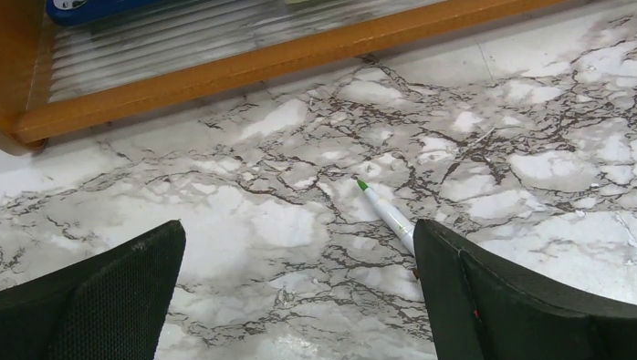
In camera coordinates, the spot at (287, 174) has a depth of 20.8 cm.
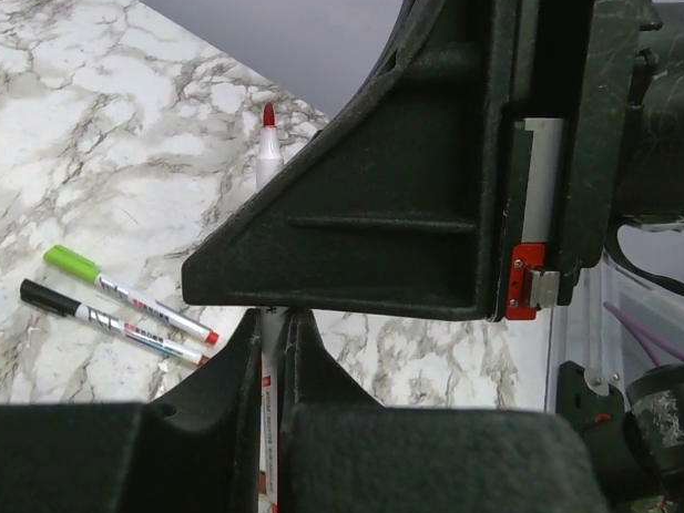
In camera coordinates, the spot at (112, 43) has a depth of 50.7 cm.
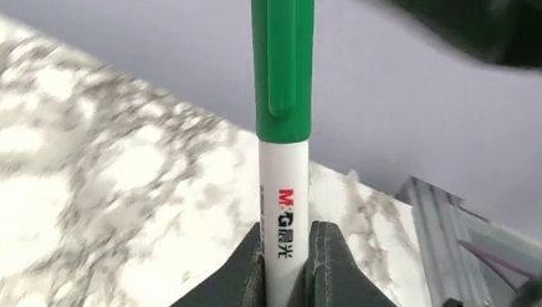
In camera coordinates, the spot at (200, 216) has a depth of 49.7 cm.
